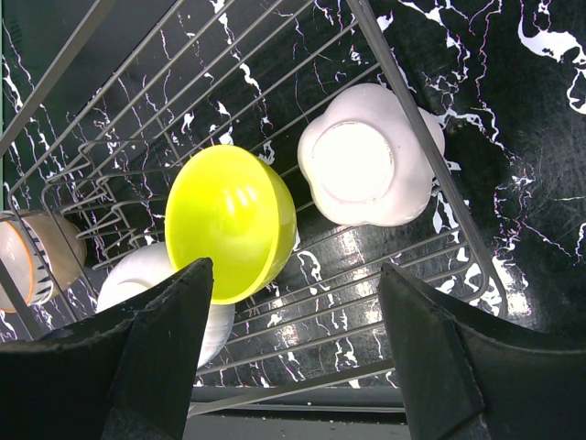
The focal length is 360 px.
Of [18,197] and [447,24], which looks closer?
[447,24]

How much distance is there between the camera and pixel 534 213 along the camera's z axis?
0.236 meters

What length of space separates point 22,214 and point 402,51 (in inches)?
15.69

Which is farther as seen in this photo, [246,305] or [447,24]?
[246,305]

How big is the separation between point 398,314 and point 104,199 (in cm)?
40.1

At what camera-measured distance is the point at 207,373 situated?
0.424 m

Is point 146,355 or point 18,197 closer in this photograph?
point 146,355

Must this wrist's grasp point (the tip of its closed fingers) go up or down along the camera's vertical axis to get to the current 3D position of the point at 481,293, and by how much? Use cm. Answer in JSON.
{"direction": "down", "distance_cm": 3.1}

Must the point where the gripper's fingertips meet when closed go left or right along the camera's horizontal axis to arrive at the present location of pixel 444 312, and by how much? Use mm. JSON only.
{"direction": "right", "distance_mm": 39}

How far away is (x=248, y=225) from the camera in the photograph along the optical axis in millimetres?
281

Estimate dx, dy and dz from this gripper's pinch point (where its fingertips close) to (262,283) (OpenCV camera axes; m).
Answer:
(-0.021, 0.019, 0.085)

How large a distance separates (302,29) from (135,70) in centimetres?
18.0

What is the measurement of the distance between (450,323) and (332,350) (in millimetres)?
271

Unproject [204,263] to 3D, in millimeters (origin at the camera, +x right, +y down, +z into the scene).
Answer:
(-37, 16, 145)

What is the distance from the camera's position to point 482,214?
9.84 inches

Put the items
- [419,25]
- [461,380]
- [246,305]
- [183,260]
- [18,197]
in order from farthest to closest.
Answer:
1. [18,197]
2. [246,305]
3. [183,260]
4. [419,25]
5. [461,380]

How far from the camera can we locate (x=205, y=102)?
1.064 ft

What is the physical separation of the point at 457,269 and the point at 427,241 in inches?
1.32

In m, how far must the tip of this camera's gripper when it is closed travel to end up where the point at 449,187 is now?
0.119

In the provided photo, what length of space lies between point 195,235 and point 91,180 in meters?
0.181

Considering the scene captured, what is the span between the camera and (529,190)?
0.234 m

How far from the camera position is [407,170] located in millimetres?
211

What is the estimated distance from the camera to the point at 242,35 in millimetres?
290

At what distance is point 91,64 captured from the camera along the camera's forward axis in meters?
0.372

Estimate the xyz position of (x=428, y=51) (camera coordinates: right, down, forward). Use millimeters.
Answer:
(88, -115, 238)

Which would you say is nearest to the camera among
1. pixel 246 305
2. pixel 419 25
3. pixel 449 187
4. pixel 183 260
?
pixel 449 187

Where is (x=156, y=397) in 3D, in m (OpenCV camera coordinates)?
(-0.037, 0.045, 0.093)
